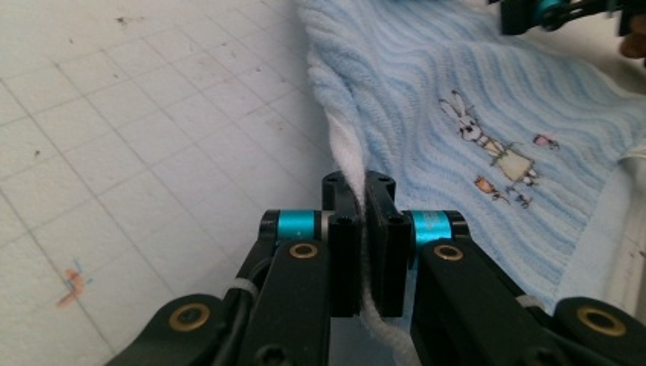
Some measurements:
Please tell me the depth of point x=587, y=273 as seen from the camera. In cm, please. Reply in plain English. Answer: Around 14.1 centimeters.
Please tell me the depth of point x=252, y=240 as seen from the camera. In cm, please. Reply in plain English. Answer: Around 11.7 centimeters.
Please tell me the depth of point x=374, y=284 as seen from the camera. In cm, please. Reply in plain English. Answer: Around 8.5 centimeters.
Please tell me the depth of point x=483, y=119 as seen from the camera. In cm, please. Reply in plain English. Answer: Around 17.9 centimeters.
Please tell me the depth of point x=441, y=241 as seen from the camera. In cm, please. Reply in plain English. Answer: Around 7.5 centimeters.
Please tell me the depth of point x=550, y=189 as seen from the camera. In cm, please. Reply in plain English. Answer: Around 16.0 centimeters.
